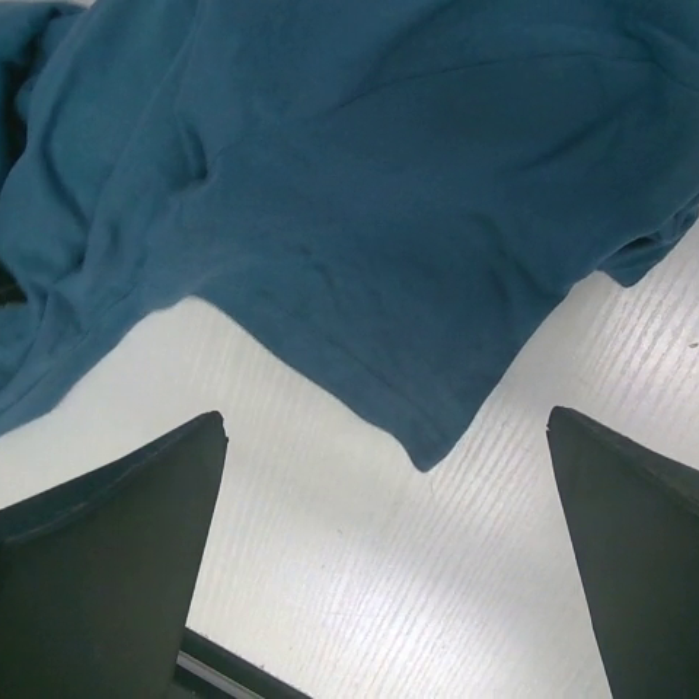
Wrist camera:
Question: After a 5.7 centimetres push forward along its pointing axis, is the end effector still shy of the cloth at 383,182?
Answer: yes

